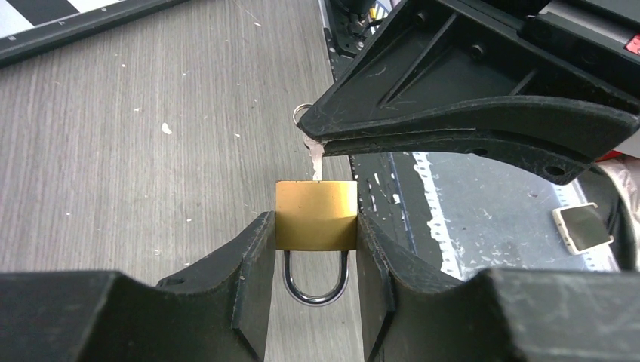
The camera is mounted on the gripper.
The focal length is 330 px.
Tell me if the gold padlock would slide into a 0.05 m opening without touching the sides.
Yes
